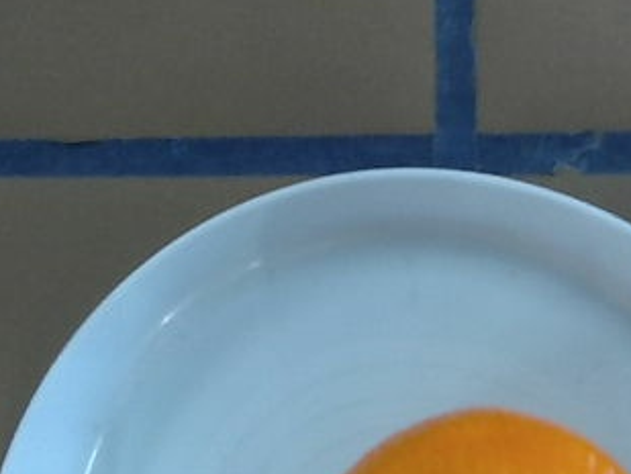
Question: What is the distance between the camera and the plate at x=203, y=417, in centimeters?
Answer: 22.2 cm.

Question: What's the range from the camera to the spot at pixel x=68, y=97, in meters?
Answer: 0.242 m.

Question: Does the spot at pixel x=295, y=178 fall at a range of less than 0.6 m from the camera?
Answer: Yes.

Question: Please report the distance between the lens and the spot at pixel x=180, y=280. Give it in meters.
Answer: 0.217 m.

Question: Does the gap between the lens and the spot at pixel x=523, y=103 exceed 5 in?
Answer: Yes.

